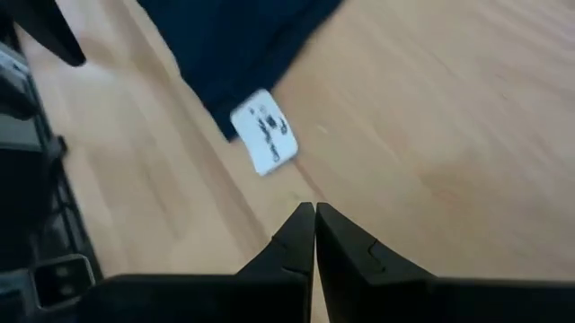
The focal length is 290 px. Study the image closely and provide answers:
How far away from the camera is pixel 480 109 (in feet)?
0.44

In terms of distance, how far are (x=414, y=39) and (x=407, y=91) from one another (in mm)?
28

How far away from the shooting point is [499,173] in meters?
0.13

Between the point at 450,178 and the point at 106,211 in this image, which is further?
the point at 106,211

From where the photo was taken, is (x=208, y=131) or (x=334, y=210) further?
(x=208, y=131)

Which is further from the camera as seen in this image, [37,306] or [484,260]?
[37,306]

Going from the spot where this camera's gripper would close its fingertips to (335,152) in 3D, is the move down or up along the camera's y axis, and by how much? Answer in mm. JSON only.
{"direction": "up", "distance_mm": 25}

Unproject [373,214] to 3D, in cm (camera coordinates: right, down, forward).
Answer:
(4.5, 2.8, 15.6)

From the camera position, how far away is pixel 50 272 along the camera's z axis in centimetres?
25.0

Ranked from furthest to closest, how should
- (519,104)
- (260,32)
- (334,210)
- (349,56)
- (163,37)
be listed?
(163,37)
(260,32)
(349,56)
(519,104)
(334,210)

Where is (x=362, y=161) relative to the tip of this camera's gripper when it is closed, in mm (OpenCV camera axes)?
(30, -20, 52)

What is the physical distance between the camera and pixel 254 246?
193mm

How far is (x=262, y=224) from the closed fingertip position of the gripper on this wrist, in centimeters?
8.9

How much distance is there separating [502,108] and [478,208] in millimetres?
47

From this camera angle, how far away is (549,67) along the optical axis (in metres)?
0.12

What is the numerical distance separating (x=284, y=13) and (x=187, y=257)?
19.0cm

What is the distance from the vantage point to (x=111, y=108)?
287 mm

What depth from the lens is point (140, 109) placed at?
0.867ft

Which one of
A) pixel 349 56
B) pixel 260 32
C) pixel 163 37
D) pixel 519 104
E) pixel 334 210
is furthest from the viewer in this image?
pixel 163 37

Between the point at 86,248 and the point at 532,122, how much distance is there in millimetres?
366

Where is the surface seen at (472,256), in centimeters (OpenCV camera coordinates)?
(8.4, 4.3, 13.3)

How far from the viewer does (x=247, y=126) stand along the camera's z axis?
20.0cm

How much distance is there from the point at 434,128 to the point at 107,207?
0.954 feet

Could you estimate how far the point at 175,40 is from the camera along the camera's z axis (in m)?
0.24

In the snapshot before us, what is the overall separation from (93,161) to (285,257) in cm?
30.9

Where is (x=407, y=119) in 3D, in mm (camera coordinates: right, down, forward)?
(61, -23, 151)

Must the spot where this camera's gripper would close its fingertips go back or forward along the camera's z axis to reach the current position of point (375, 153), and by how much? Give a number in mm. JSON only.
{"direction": "forward", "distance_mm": 49}
